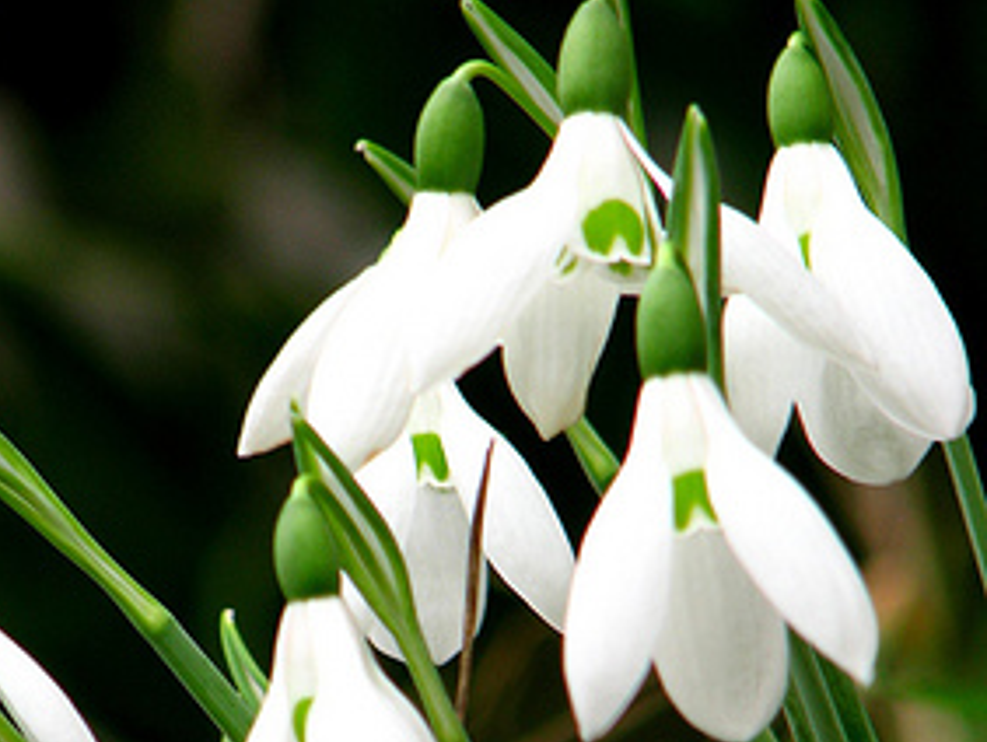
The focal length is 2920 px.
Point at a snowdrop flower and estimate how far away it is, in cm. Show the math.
Location: (701, 554)
Edge pixels: (666, 253), (726, 740)
Apparent size = sqrt((726 - 666)**2 + (740 - 253)**2) = 491 px
True size ~ 3.2 cm
Depth = focal length * true size / apparent size = 2920 * 3.2 / 491 = 19.0 cm
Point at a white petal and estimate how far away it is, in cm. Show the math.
Location: (621, 579)
Edge pixels: (589, 740), (659, 379)
Apparent size = sqrt((659 - 589)**2 + (740 - 379)**2) = 368 px
True size ~ 2.4 cm
Depth = focal length * true size / apparent size = 2920 * 2.4 / 368 = 19.0 cm
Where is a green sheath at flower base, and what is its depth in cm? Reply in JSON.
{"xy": [670, 320], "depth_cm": 19.1}
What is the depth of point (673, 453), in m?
0.192
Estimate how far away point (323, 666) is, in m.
0.197
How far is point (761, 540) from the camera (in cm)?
18.5
